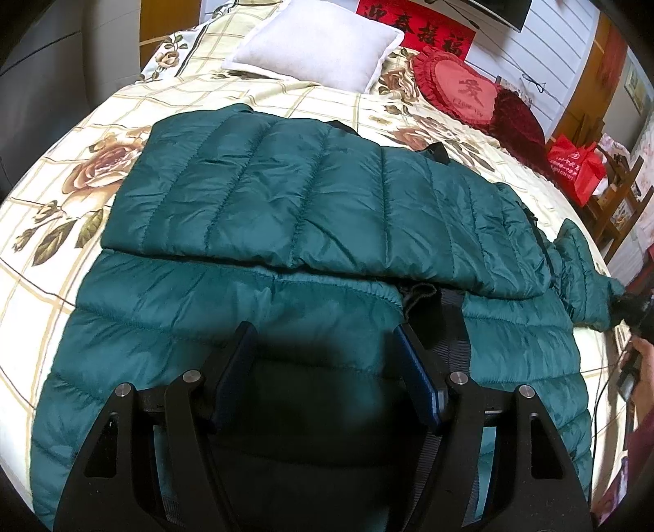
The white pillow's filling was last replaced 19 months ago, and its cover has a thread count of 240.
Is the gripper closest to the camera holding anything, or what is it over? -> Its jaws are open and don't appear to hold anything, and they are over the dark green padded garment.
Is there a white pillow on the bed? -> Yes, near the top.
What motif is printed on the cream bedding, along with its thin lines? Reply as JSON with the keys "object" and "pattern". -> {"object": "bedding", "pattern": "flowers and leaves"}
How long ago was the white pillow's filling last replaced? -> 19 months ago
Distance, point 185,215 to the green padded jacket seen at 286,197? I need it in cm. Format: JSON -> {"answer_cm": 6.4}
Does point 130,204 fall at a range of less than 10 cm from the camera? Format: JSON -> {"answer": false}
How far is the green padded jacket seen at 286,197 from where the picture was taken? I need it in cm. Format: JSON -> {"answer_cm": 15.0}
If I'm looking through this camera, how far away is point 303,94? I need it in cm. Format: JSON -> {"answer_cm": 42.6}
